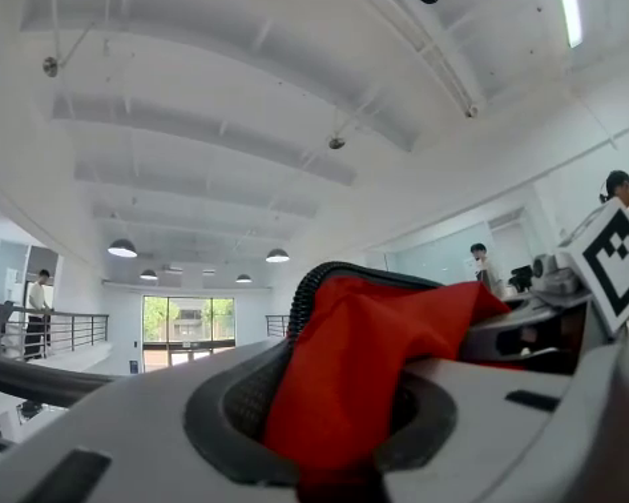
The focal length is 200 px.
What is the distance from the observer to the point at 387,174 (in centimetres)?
359.3

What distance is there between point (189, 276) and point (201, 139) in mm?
4614

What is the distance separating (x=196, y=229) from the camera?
4838 millimetres

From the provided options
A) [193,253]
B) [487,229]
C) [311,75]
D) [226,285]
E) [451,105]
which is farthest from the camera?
[226,285]

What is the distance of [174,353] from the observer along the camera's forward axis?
617.9 centimetres

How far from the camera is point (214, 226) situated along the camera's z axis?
511.9 cm

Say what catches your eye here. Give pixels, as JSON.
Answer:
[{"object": "black strap", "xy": [306, 285]}]

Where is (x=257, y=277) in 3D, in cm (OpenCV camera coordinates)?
(-218.8, 101.4, 753.9)

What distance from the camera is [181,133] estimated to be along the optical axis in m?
2.411

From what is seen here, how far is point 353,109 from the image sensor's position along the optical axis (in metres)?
2.384

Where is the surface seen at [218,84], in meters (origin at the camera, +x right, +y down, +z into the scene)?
(-1.225, -2.101, 1.907)

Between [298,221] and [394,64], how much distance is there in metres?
4.375

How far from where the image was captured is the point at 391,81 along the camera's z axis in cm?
201.2

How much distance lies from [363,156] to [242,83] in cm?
248.1

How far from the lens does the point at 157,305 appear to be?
601.1 centimetres

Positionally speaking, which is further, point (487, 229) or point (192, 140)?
point (487, 229)

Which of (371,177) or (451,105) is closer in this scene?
(451,105)

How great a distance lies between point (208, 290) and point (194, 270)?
1093 mm
